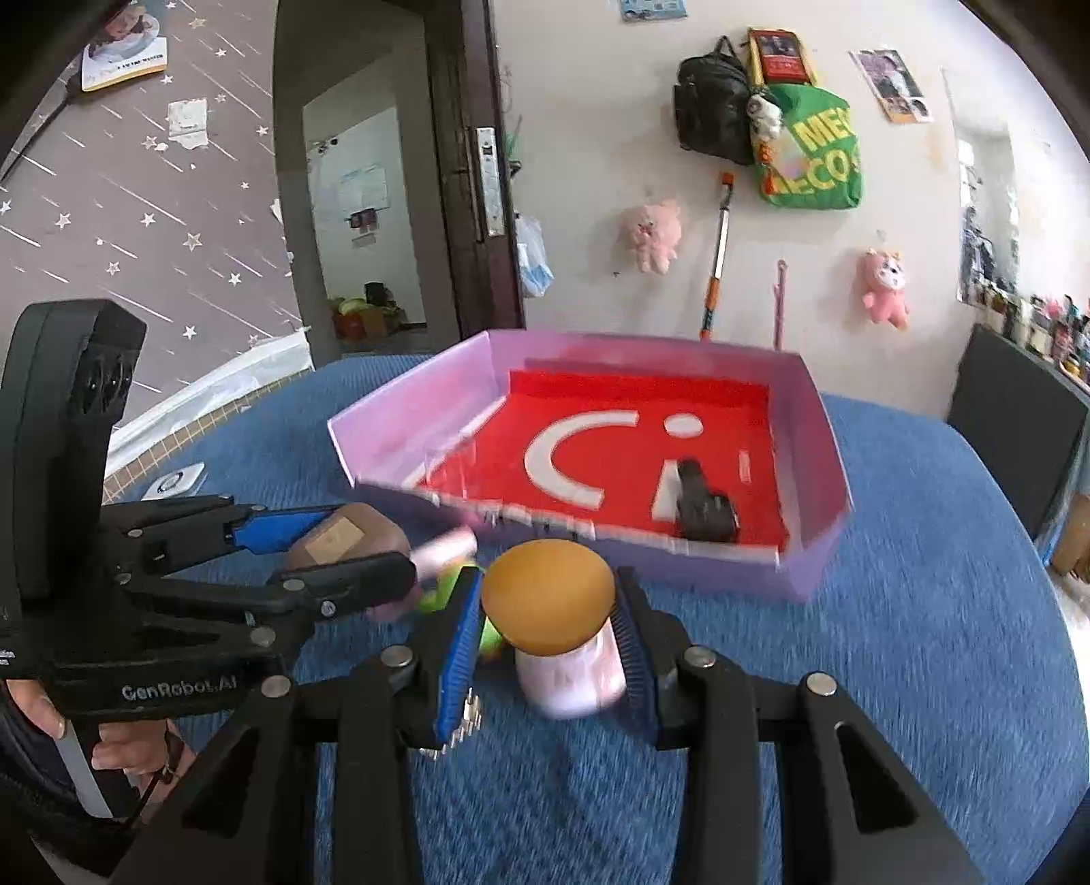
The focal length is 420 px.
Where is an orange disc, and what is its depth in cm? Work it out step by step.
Pixel: (546, 594)
Opposite edges: (499, 632), (600, 557)
Apparent size = √((600 - 499)² + (632 - 557)²) = 126 px
Real size ≈ 3.6 cm
Depth = focal length × real size / apparent size = 420 × 3.6 / 126 = 12.0 cm
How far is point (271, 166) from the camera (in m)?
0.55
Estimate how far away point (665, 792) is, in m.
0.12
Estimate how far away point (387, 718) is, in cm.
6.0
